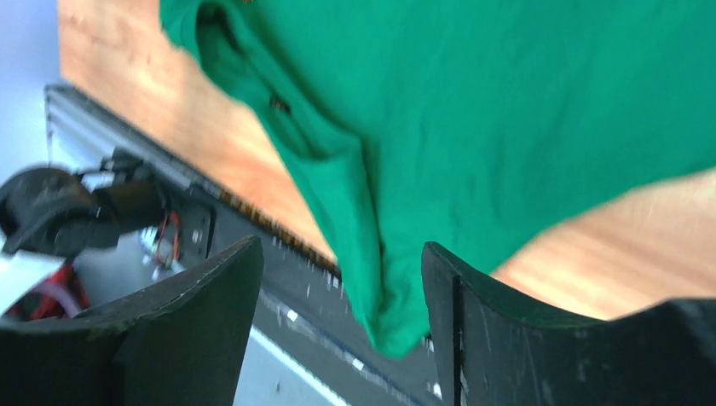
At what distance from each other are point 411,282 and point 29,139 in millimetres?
662

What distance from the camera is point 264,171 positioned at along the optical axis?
1.178 ft

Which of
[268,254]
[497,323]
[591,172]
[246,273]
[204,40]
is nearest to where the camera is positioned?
[497,323]

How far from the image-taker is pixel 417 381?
1.005ft

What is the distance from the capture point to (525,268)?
240 millimetres

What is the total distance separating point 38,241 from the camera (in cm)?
32.2

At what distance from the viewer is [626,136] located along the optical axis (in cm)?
19.3

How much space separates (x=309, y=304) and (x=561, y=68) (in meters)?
0.282

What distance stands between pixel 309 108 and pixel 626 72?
0.200 m

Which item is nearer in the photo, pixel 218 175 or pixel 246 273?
pixel 246 273

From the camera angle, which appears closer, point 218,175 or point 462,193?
point 462,193

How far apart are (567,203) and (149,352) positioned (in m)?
0.218

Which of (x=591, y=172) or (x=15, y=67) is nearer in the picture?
(x=591, y=172)

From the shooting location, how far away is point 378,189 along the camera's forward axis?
27.2cm

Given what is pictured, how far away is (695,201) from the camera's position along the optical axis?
0.610 ft

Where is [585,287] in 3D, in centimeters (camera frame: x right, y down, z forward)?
(13.9, 5.1, 22.3)

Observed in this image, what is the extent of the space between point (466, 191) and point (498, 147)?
3.5 cm

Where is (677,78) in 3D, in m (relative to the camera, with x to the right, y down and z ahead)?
(0.155, -0.060, 0.177)

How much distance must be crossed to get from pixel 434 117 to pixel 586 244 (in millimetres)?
121

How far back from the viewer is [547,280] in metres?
0.234

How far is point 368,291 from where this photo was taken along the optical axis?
0.920 feet

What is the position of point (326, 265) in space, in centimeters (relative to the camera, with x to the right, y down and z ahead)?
(-2.9, 5.7, 33.6)

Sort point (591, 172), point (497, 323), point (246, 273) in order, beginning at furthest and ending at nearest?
point (591, 172) → point (246, 273) → point (497, 323)
